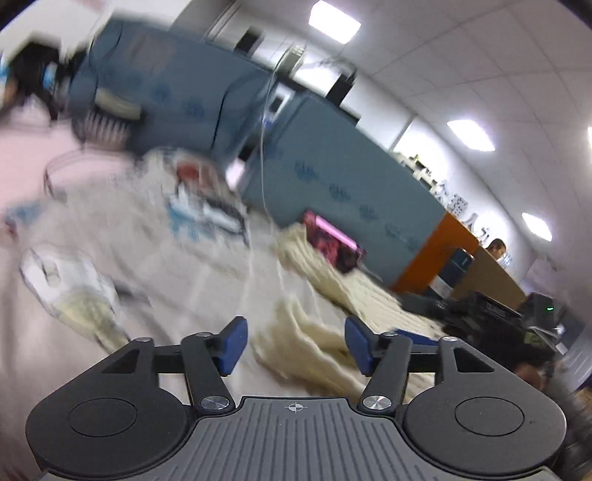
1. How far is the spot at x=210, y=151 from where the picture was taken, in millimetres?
Its depth is about 477 millimetres.
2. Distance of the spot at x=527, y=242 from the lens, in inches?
Roughly 166.3 inches from the viewpoint.
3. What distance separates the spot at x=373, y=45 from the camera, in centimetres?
That's 249.1 centimetres.
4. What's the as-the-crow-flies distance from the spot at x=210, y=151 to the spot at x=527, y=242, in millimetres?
Estimated: 6199 millimetres.
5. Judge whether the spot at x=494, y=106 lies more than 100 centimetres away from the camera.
yes
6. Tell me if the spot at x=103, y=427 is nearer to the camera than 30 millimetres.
no
